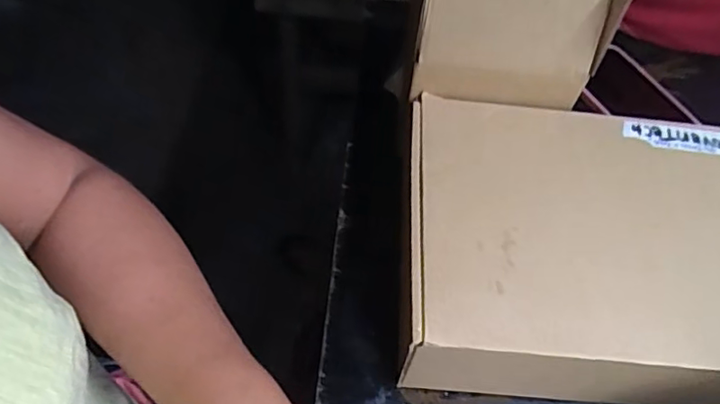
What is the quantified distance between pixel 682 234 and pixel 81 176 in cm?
38.4

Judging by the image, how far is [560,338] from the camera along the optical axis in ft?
1.041

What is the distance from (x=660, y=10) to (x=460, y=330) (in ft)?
1.455

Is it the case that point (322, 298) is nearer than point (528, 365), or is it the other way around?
point (528, 365)

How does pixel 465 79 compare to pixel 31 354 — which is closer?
pixel 31 354

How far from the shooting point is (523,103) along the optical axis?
0.432m

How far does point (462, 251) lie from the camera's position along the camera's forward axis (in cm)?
35.0

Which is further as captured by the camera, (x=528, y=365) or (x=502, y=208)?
(x=502, y=208)

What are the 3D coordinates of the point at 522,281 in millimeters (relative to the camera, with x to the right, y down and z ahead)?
(101, 49, 340)

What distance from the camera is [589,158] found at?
40.6 cm

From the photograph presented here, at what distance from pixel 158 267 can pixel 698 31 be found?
1.875 feet

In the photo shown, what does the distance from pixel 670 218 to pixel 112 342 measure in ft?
1.188

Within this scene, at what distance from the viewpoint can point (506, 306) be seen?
328 millimetres

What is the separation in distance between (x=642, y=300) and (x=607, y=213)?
6.5 cm

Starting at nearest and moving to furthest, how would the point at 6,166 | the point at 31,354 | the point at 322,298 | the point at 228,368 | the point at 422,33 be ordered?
the point at 31,354 < the point at 228,368 < the point at 6,166 < the point at 422,33 < the point at 322,298

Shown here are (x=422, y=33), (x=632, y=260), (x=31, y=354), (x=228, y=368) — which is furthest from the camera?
(x=422, y=33)

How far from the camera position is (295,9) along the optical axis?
1172 millimetres

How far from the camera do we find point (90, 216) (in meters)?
0.297

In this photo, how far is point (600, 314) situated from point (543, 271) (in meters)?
0.042

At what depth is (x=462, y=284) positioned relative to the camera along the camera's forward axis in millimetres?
334

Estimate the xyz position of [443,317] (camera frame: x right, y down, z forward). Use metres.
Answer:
(0.049, 0.067, 0.318)

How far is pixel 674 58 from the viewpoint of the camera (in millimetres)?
594

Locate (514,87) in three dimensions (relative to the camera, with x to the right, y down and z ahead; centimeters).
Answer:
(11.7, -8.6, 42.4)
